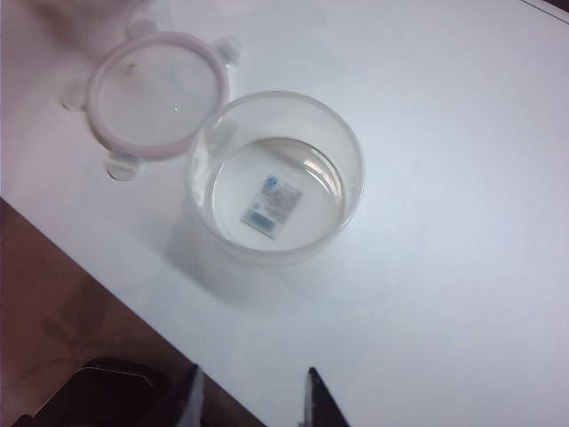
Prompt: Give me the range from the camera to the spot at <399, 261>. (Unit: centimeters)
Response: 39.2 cm.

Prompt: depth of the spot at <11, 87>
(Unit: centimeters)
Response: 47.5 cm.

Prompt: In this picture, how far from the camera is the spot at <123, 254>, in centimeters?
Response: 40.5 cm.

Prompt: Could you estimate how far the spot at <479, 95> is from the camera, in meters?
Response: 0.447 m.

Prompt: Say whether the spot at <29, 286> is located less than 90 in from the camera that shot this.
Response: Yes.

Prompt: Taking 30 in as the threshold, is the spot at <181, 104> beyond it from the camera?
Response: No.

